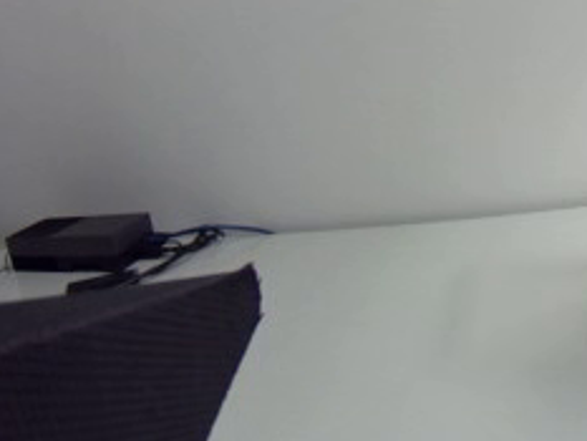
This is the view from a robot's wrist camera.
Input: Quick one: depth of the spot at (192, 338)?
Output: 8.9 centimetres
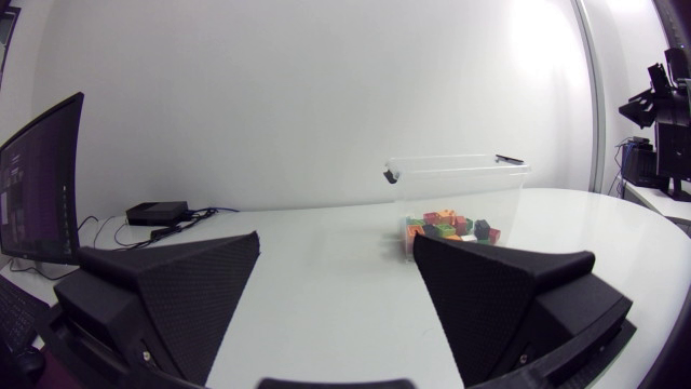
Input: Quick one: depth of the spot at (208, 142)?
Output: 77.1 centimetres
